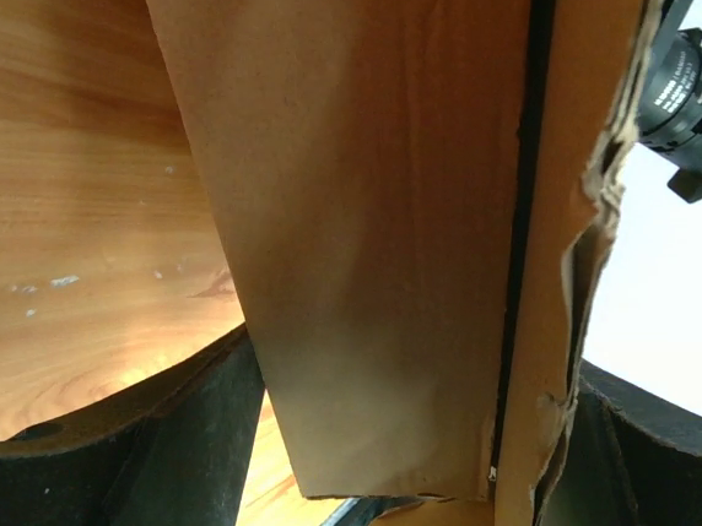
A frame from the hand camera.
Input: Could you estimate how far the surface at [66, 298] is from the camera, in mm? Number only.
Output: 178
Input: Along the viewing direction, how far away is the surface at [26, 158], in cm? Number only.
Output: 15.7
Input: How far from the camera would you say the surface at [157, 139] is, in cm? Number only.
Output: 19.5
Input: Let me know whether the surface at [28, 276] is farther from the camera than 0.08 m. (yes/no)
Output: yes
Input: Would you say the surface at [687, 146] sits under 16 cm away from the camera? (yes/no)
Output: no
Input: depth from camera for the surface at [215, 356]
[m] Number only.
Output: 0.116
